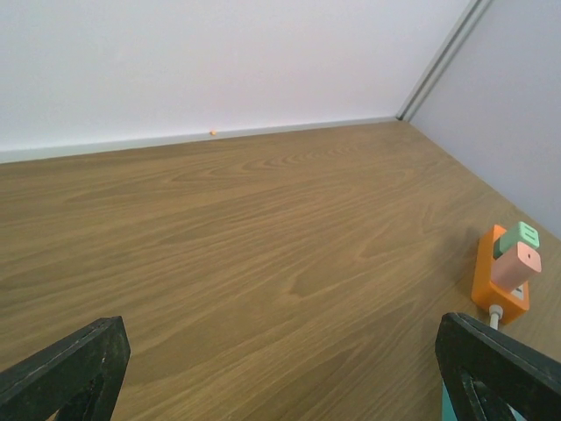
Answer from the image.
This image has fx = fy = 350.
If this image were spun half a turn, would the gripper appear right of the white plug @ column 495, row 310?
Yes.
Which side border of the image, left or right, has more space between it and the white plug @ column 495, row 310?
Left.
